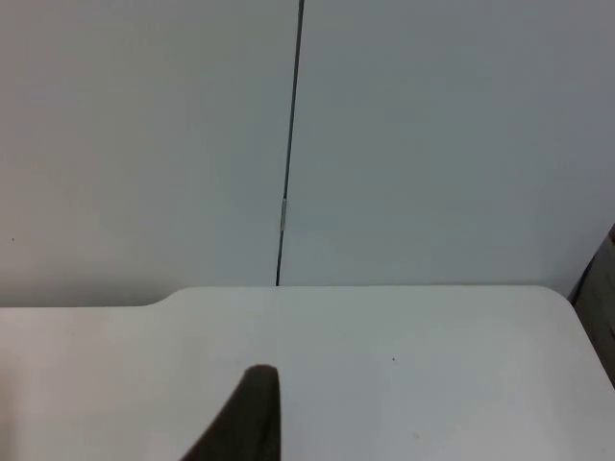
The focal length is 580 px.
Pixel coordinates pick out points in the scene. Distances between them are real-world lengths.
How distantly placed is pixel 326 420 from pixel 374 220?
23.0 centimetres

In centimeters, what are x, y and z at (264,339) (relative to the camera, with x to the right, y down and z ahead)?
(-4.8, 10.7, 68.0)

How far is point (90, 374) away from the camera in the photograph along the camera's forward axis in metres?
0.626

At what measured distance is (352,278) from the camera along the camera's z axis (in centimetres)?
74.8

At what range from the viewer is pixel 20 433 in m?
0.572

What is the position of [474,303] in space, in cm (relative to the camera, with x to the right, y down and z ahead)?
(21.5, 7.3, 75.2)

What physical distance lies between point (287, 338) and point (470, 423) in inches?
8.61

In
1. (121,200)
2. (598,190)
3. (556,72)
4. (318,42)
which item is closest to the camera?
(318,42)

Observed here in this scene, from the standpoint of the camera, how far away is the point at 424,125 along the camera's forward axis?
0.592 meters

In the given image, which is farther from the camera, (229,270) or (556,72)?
(229,270)

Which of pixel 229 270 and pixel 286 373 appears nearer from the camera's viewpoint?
pixel 286 373

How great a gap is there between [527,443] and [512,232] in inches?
9.65

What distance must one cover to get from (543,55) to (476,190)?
164 millimetres

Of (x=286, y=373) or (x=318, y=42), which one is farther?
(x=286, y=373)

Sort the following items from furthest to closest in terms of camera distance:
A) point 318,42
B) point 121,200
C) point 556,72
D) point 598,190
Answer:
point 598,190, point 121,200, point 556,72, point 318,42

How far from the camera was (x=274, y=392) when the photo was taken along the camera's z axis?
0.100m

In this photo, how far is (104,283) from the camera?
711mm

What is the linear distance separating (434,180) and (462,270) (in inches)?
6.53

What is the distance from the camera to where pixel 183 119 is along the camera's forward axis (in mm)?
560

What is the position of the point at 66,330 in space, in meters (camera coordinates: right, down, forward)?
(-0.269, 0.094, 0.662)

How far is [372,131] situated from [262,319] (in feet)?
0.853

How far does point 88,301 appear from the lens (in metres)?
0.730

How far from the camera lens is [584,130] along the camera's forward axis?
0.616 m
